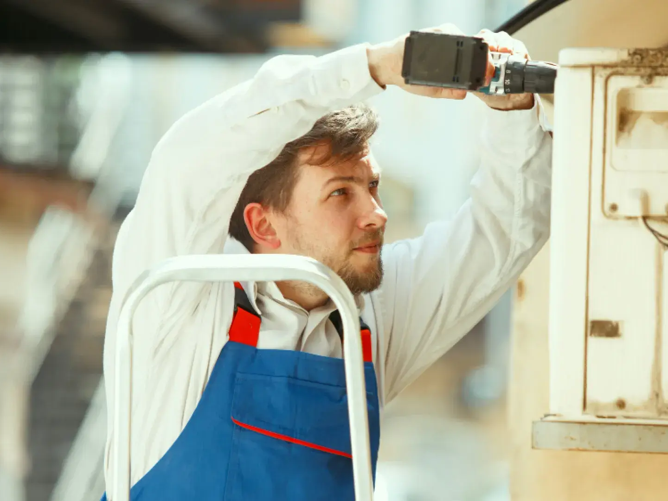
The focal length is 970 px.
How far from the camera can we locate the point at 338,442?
72.2 inches

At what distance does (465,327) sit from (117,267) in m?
0.78

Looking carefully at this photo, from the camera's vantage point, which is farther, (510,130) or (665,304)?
(510,130)

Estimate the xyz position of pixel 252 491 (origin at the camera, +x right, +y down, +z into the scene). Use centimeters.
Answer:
(-15, 43, 176)

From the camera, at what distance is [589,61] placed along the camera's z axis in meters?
1.33

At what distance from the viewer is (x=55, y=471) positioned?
23.8 feet

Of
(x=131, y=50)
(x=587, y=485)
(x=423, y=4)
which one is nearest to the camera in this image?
(x=587, y=485)

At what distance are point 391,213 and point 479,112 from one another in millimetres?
12497

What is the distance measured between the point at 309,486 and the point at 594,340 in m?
0.67

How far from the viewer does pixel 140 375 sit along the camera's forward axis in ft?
5.98

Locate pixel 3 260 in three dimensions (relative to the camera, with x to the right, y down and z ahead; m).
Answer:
(-2.77, 0.09, 8.19)

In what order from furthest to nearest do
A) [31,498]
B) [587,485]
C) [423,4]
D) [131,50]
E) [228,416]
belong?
[423,4], [131,50], [31,498], [587,485], [228,416]

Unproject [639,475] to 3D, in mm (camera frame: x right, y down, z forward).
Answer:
(685, 505, 2183)

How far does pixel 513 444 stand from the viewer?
249 cm

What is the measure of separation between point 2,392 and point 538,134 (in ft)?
21.6

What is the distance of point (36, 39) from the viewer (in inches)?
353

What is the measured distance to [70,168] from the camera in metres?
8.35

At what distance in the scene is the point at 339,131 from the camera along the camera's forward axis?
6.55ft

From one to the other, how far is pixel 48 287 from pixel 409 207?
27.1ft

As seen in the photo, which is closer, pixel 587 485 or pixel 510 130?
pixel 510 130

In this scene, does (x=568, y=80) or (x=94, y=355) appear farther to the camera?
(x=94, y=355)

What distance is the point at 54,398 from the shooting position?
737 centimetres

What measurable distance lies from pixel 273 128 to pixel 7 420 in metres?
6.31
